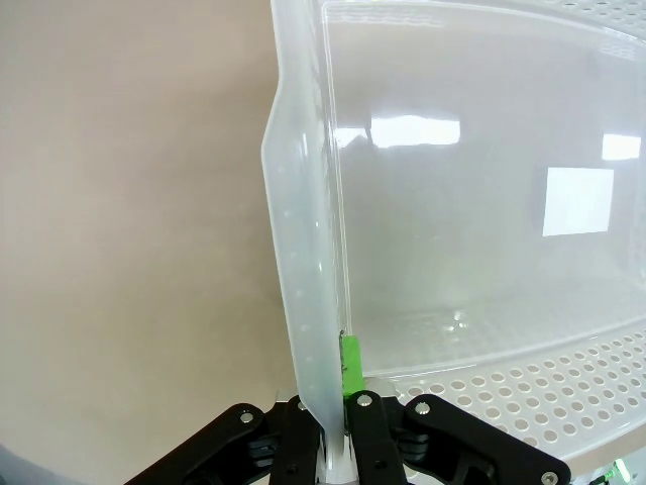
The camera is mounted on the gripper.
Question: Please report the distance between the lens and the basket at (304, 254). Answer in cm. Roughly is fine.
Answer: 8 cm.

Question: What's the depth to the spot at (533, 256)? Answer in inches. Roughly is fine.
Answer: 7 in.

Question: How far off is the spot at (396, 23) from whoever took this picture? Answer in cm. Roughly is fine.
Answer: 14 cm.

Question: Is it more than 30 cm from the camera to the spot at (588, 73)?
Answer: No.

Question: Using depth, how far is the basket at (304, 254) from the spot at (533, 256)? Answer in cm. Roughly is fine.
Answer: 15 cm.

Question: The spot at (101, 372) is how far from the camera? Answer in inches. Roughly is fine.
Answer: 8 in.

